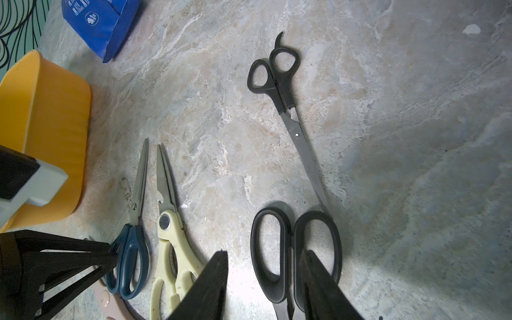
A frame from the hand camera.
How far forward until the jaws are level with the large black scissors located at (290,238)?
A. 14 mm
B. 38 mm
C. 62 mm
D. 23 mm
B

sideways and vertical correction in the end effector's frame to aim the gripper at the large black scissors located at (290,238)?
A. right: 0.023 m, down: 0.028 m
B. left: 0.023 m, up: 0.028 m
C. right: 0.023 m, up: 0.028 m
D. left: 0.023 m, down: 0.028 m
A

